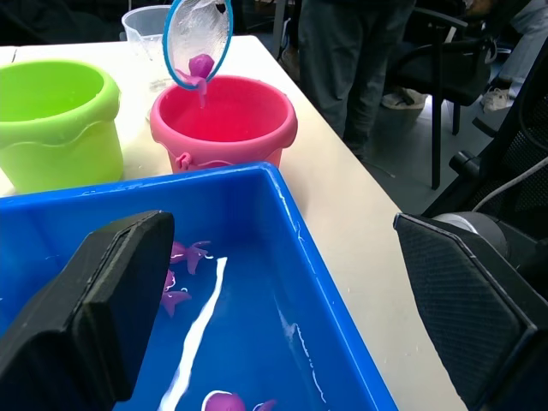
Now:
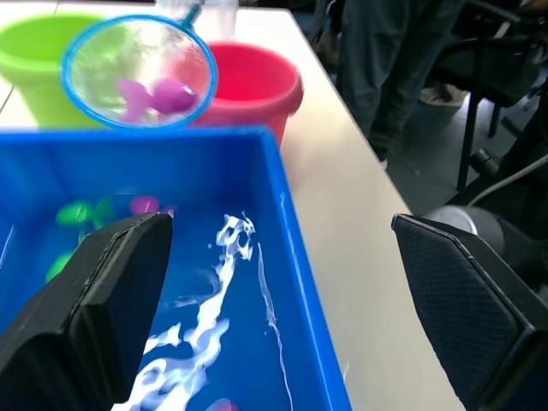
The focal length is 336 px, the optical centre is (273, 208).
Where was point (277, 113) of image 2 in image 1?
[277, 147]
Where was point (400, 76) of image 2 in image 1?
[365, 87]
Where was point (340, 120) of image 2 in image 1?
[326, 140]
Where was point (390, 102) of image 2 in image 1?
[358, 112]
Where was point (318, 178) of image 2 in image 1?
[317, 203]
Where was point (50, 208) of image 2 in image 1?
[46, 276]
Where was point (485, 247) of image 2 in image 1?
on the gripper
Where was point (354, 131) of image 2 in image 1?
[342, 150]
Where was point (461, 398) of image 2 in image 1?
on the gripper
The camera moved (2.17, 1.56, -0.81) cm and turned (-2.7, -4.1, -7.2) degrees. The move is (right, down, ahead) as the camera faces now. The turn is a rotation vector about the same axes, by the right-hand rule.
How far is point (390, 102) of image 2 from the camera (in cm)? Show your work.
Same point in image 1: (358, 112)
Lens distortion: small
Without the rotation = (358, 112) rotated by (2.7, 4.1, 7.2) degrees = (398, 106)
Parallax in x = 398 - 390 = 8 px, too small to triangulate
Depth by eye ≈ 100.2 cm
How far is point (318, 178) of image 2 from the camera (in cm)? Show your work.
Same point in image 1: (317, 203)
Lens distortion: small
Without the rotation = (317, 203) rotated by (2.7, 4.1, 7.2) degrees = (343, 194)
Parallax in x = 343 - 318 = 25 px
Pixels from centre = 343 - 273 = 70 px
Depth = (focal length · move right - pixels from centre · move ahead) / parallax = (336 · 2.17 - 70 · (-0.81)) / 25 = (729.12 - (-56.7)) / 25 = 785.82 / 25 = 31.4 cm
